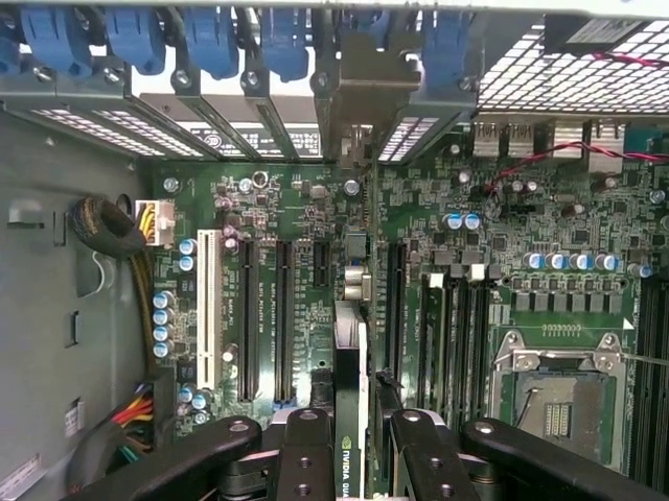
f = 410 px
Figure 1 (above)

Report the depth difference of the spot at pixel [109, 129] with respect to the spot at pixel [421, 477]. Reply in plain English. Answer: I'd say 3.2 in.
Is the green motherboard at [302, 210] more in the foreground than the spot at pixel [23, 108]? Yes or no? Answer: no
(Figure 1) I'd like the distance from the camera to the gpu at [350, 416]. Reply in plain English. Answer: About 5.0 in.
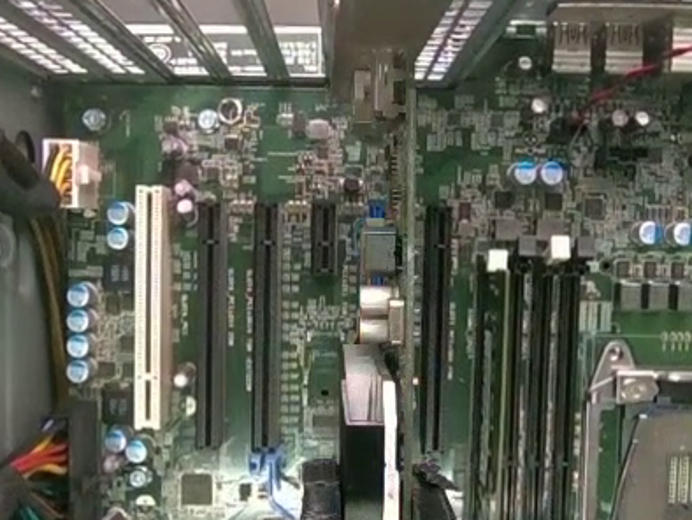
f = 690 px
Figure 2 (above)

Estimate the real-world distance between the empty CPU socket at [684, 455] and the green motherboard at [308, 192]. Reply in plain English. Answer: Best guess: 6.7 in.
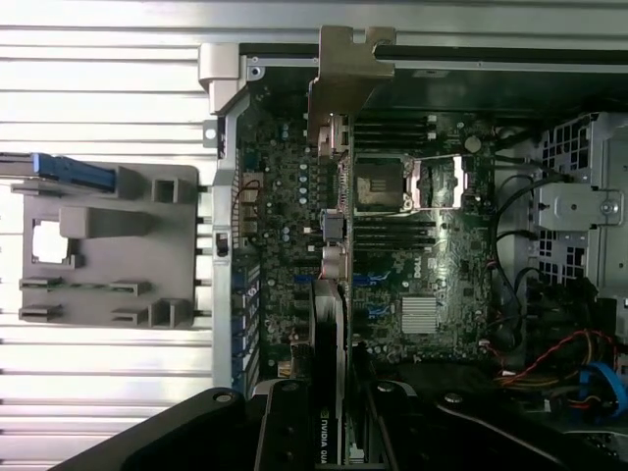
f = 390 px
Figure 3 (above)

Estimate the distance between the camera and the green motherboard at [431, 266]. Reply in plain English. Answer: The green motherboard at [431, 266] sits about 18.7 in away.
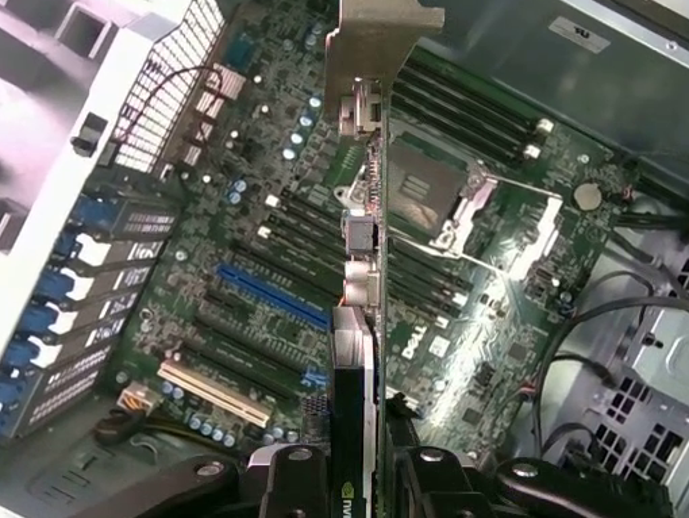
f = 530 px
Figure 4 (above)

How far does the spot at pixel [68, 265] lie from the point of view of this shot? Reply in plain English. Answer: I'd say 10.8 in.
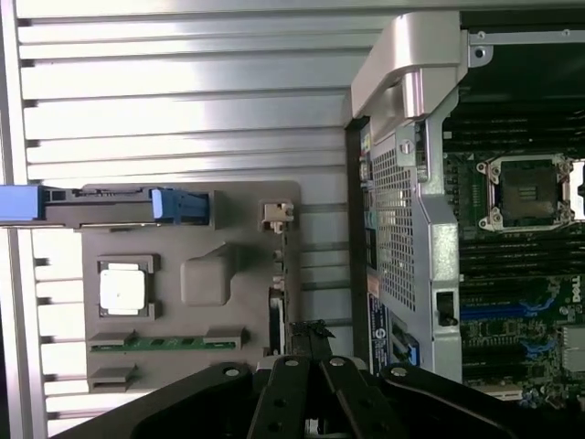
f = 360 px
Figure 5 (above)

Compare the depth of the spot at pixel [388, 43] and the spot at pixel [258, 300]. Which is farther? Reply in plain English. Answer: Probably the spot at pixel [258, 300].
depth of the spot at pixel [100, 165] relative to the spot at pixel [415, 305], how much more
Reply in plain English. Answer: About 5.3 in.
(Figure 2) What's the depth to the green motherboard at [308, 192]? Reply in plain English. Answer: Looks like 10.0 in.
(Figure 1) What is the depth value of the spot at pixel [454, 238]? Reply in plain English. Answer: That's 9.0 in.
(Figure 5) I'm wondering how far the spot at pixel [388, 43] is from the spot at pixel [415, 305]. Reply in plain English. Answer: Roughly 6.4 in in a straight line.
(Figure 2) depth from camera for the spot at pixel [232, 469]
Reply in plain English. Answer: Depth: 10.0 in.
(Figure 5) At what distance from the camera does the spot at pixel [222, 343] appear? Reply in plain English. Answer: Looks like 13.5 in.
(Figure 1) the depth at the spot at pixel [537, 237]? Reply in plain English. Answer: The spot at pixel [537, 237] sits about 9.0 in away.
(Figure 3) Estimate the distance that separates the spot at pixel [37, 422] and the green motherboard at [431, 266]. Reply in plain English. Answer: Straight line: 21.6 in.
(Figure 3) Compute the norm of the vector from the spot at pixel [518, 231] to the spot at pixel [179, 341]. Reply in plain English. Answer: Best guess: 17.9 in.
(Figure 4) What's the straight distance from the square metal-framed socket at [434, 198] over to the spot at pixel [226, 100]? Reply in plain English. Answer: approx 6.3 in
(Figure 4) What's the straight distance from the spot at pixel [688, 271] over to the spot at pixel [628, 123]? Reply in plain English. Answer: Close to 5.1 in.
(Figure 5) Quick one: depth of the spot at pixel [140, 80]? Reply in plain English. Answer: Its depth is about 14.3 in.
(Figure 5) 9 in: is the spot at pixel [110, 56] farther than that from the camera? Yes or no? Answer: yes
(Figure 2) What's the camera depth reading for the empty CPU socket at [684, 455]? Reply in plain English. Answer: It's roughly 10.1 in from the lens.
